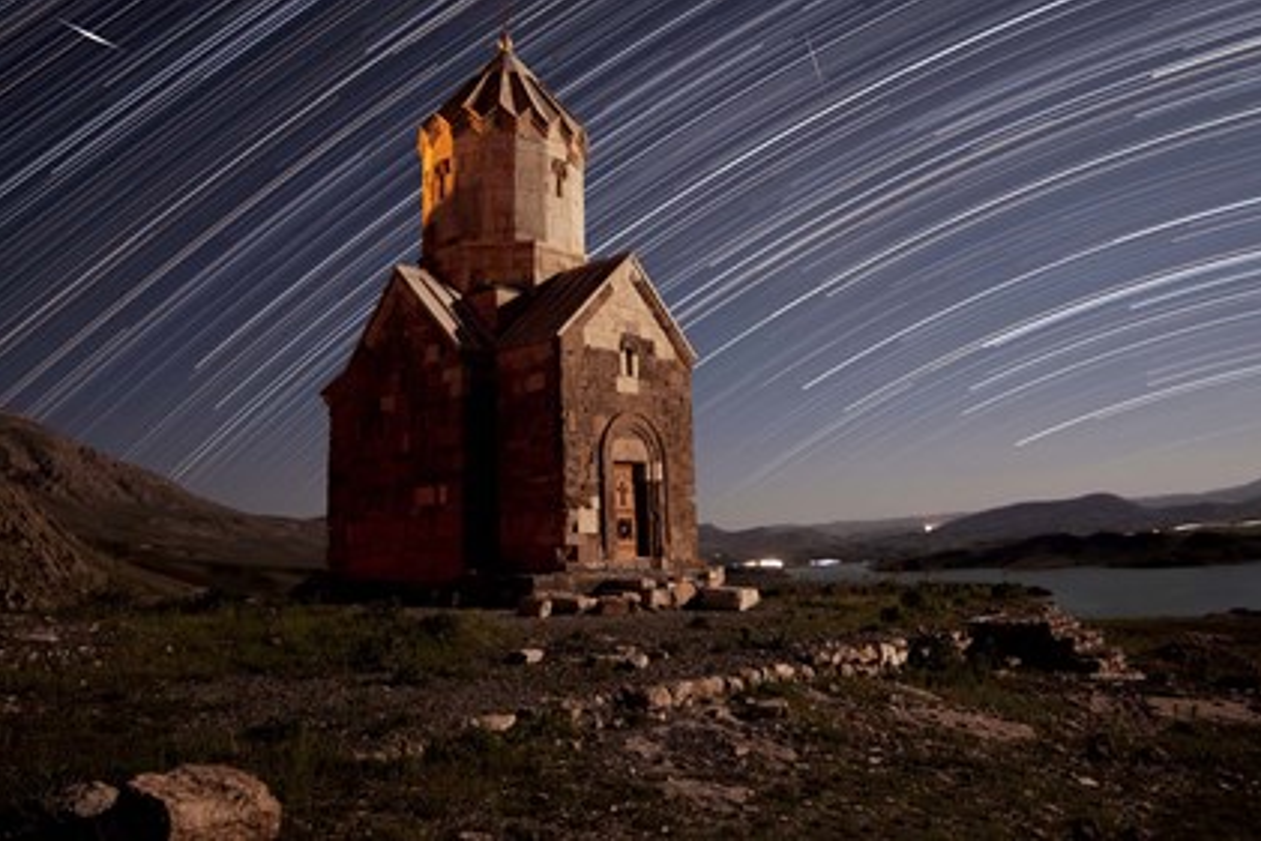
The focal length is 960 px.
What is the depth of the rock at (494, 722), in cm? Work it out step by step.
Edge pixels: (471, 722), (516, 722)
Real size: about 38.6 cm
Size in pixels = 516 - 471 = 45 px
Depth = focal length * real size / size in pixels = 960 * 38.6 / 45 = 823.5 cm
